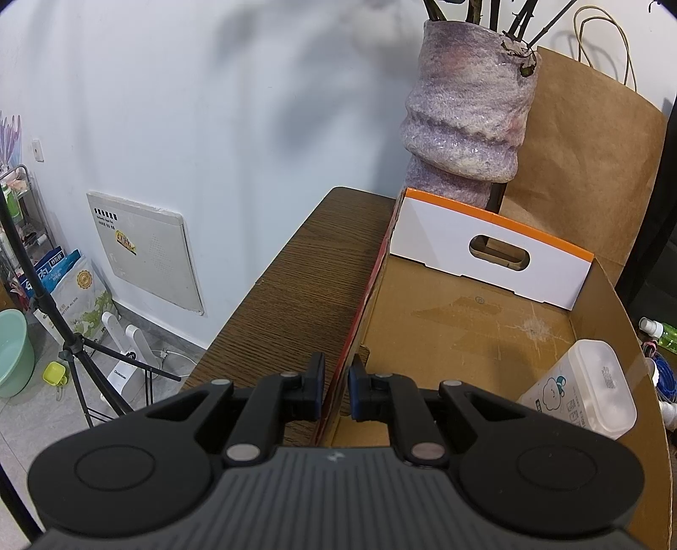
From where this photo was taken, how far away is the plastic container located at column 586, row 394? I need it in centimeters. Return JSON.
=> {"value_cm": 12.3}
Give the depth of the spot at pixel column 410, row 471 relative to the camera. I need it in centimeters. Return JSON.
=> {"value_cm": 5.3}
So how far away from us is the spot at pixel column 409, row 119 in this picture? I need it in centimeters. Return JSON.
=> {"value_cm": 29.3}
